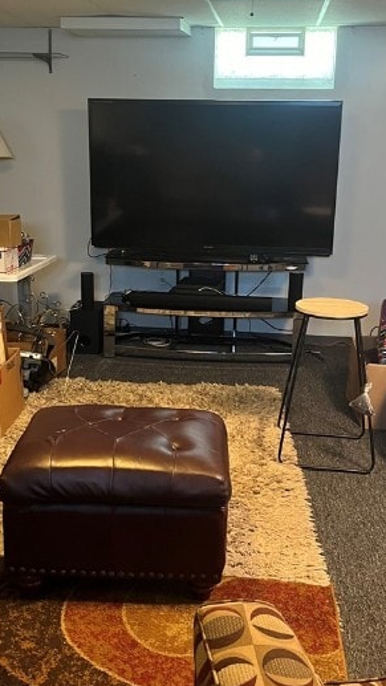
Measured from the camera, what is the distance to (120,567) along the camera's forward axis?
214cm

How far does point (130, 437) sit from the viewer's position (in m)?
2.23

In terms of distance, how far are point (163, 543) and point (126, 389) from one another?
1779 mm

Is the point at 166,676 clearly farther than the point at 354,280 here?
No

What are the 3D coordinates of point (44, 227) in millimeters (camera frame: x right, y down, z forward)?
(-1053, -819, 4843)

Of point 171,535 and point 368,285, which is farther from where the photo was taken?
point 368,285

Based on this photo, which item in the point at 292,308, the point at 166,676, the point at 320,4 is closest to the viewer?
the point at 166,676

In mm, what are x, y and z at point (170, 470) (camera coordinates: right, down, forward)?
(-68, 381, 2099)

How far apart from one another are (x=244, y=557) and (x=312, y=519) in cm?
38

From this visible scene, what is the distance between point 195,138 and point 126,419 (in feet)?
7.84

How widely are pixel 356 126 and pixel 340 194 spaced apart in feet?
1.47

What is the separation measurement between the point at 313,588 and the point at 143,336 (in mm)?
2600

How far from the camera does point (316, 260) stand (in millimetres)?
4761

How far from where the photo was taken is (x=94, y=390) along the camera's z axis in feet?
12.5

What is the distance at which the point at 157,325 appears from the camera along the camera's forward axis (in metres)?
4.89

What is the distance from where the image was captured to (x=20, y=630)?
204 centimetres

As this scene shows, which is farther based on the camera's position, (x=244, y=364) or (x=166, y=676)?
(x=244, y=364)

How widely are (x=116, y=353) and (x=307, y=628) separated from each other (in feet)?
8.66

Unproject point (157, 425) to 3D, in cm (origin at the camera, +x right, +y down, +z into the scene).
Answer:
(-12, 28, 235)

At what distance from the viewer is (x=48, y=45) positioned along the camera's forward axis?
4.49 metres

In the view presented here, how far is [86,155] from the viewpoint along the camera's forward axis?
4.70 m

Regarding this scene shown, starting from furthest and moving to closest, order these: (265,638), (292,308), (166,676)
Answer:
(292,308) → (166,676) → (265,638)

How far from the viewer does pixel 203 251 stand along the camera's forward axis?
4.40m
